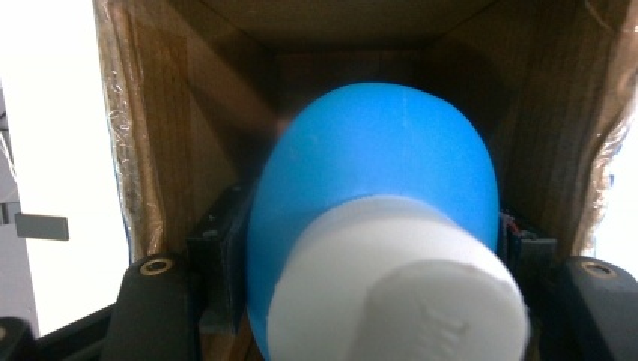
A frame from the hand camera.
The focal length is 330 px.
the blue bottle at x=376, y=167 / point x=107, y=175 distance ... 10.4 inches.
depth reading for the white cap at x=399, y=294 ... 1.9 inches.
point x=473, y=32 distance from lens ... 4.4 inches.
